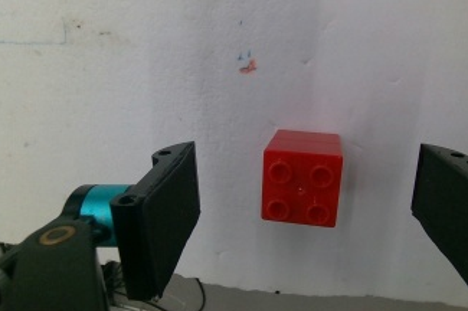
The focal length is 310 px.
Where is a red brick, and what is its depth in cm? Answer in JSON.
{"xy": [301, 176], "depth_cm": 11.8}
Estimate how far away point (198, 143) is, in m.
0.160
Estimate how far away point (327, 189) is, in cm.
11.8
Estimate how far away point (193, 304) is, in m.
0.189
